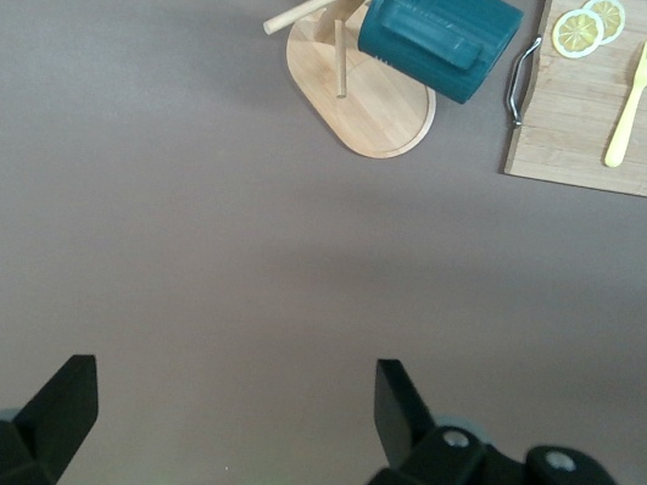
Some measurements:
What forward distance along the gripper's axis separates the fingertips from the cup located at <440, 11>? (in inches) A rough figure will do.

Approx. 7 in.

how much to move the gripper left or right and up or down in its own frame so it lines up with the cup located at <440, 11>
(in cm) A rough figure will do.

13 cm right, 18 cm up.

